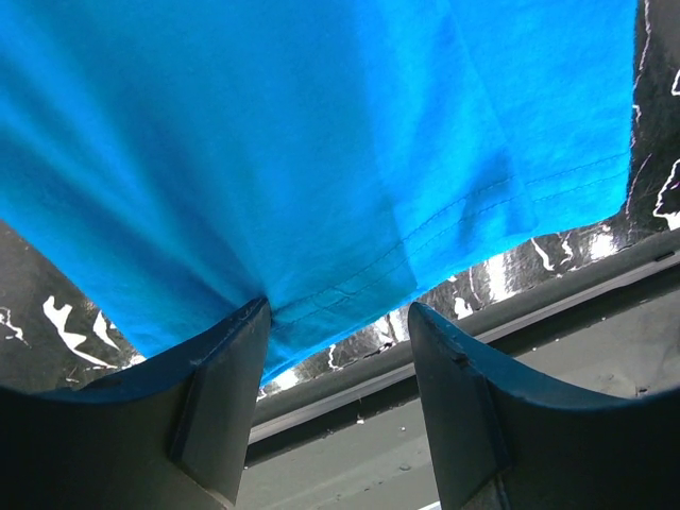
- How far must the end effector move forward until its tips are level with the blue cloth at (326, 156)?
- 0.8 inches
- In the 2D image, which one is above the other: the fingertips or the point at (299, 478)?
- the fingertips
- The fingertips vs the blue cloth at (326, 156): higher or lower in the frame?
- lower
